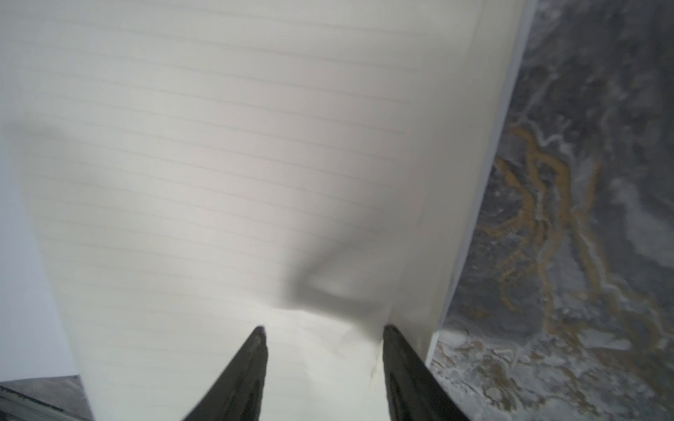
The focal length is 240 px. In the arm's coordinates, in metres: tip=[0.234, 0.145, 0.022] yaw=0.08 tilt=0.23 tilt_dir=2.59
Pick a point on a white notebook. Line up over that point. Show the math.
White notebook: pixel (251, 151)
Where the gripper would land: (335, 310)
Gap right in the image ≈ -0.032 m
Gap up in the image ≈ 0.068 m
Image right, in the arm's axes = (cos(yaw), sin(yaw)) = (cos(0.08), sin(0.08)) = (0.997, 0.080)
Image up, in the arm's axes = (-sin(yaw), cos(yaw)) = (-0.080, 0.997)
Move = gap right × image right + gap up × image up = -0.032 × (0.997, 0.080) + 0.068 × (-0.080, 0.997) = (-0.037, 0.065) m
Target = tip + move = (0.234, 0.145) + (-0.037, 0.065) = (0.197, 0.210) m
Distance to move = √((-0.037)² + 0.065²) = 0.075 m
Lined up already (within 0.02 m)? 0.075 ≥ 0.02, so no
